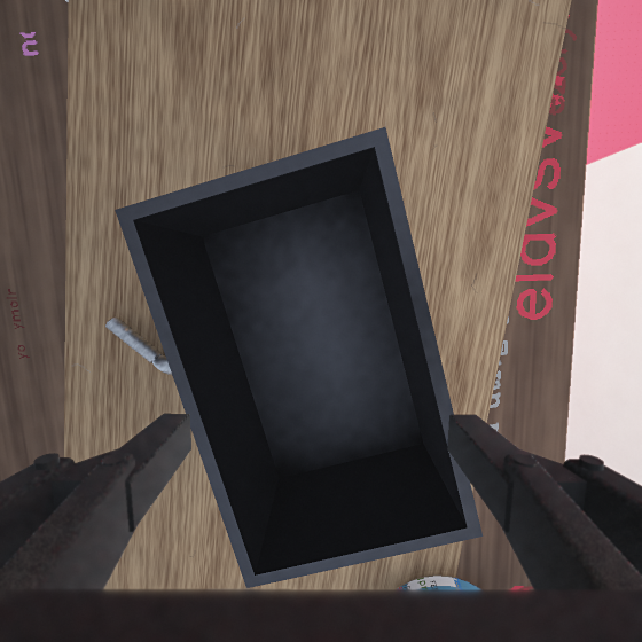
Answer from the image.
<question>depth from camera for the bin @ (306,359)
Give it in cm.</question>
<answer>21.4</answer>
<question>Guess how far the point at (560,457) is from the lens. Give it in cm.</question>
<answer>22.2</answer>
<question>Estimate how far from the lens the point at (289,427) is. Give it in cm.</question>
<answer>22.1</answer>
